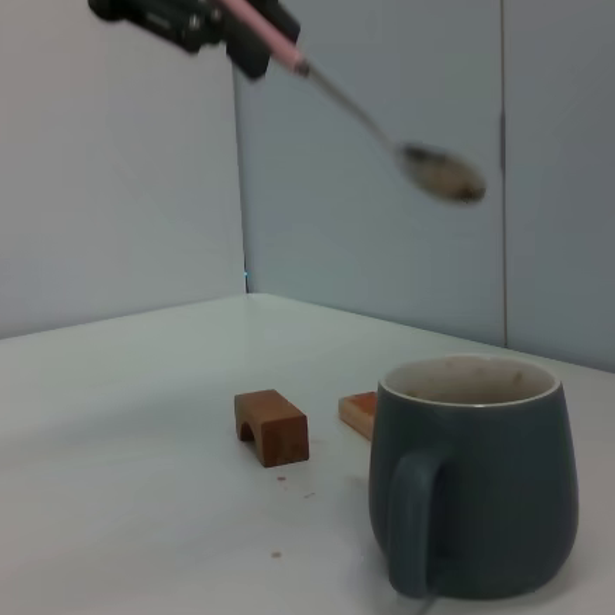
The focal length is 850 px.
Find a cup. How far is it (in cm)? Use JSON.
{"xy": [473, 473], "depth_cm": 34.7}
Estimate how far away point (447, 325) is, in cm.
79.6
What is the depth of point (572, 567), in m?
0.386
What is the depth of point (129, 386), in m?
0.702
